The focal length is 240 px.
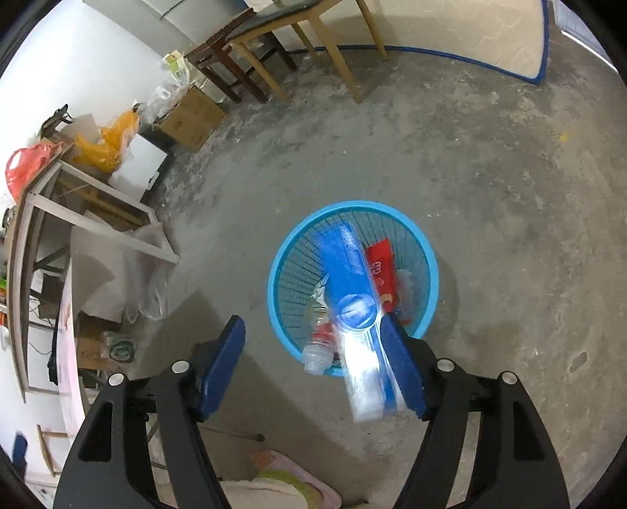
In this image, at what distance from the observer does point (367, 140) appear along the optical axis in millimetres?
620

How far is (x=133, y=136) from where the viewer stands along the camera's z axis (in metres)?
1.050

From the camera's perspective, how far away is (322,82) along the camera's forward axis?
81.2cm

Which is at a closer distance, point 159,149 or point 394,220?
point 394,220

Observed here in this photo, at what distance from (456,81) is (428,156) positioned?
390 millimetres

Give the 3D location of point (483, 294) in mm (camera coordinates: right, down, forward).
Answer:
(343, 72, 385)

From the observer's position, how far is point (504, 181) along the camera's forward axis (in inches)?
16.15

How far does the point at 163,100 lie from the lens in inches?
34.27

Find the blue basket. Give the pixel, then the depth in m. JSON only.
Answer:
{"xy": [425, 251], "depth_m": 0.268}

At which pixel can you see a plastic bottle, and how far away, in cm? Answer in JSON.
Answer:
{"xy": [318, 352], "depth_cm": 29.4}

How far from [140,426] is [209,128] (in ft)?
4.475

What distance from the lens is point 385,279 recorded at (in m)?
0.349

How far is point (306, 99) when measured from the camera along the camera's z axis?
0.817 meters

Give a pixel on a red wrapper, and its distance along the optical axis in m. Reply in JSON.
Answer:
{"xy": [382, 270], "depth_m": 0.355}

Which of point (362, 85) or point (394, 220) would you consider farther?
point (362, 85)

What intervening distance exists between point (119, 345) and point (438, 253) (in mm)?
1353

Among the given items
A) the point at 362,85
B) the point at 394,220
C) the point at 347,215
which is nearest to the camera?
the point at 394,220

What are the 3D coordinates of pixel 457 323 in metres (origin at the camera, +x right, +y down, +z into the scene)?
(0.287, 0.128, 0.395)

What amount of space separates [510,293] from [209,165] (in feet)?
3.885

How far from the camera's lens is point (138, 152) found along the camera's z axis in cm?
108.2
